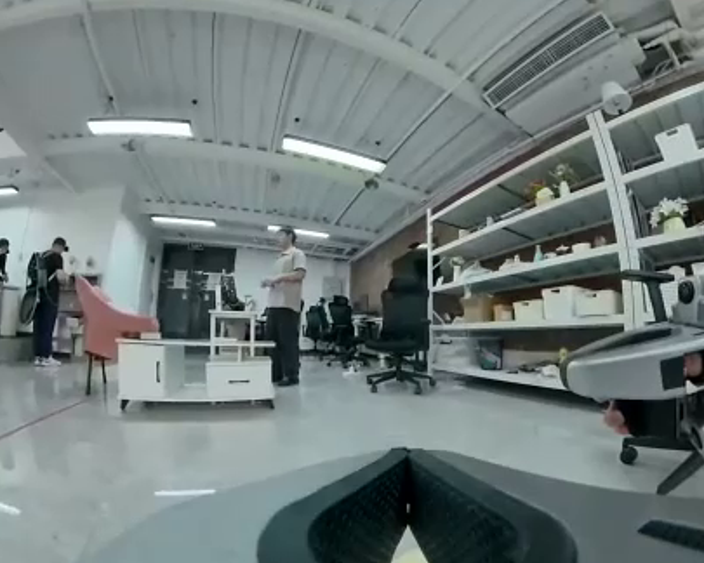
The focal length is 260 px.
> Does the point at [294, 124] fall at a range of less than 8 metres from the camera? Answer in JSON.
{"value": true}
> how far between the point at [419, 247] and the point at [313, 202]
(Unit: m) Answer in JSON.
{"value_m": 2.39}
> Who's farther from the camera here, the point at [310, 103] or the point at [289, 404]? Answer in JSON.
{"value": "point at [310, 103]"}
> Where along the depth axis is the point at [313, 202], counting from the camera? (Unit: m) Answer in JSON.
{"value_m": 5.07}
